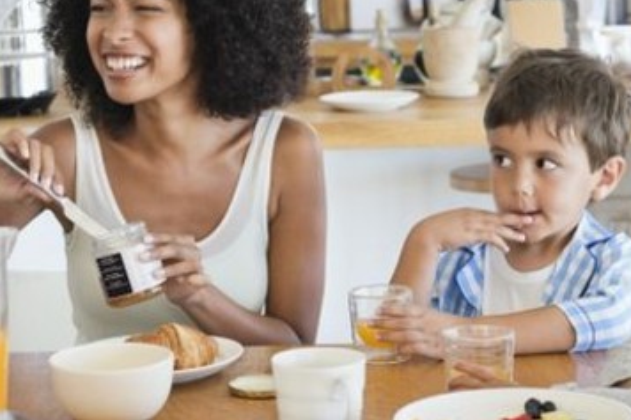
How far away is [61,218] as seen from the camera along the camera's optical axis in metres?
2.63

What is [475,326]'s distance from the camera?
1.83m

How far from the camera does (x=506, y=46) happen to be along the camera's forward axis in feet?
13.7

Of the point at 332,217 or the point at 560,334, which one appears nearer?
the point at 560,334

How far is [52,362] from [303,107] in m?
2.17

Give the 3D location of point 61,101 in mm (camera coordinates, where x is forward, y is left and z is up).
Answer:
(4088, 613, 260)

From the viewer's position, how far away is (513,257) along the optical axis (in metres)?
2.41

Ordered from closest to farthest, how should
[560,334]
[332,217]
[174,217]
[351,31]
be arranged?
[560,334] → [174,217] → [332,217] → [351,31]

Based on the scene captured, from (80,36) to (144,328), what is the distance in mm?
565

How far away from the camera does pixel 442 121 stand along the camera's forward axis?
354cm

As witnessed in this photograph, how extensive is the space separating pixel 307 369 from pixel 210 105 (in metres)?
1.08

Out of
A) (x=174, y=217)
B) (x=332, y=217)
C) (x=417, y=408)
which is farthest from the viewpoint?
(x=332, y=217)

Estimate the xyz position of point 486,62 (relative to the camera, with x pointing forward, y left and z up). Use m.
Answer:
(4.15, -0.41, 0.36)

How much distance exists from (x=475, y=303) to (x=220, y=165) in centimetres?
45

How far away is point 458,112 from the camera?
12.0 ft

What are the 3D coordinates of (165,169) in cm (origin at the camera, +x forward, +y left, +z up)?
(257, 23, 6)

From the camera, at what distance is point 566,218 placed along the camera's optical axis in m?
2.34

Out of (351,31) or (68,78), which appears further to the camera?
(351,31)

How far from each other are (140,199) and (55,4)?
39cm

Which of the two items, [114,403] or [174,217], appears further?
[174,217]

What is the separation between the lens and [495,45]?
13.6 ft

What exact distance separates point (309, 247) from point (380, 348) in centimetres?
55

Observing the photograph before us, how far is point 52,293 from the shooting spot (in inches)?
121
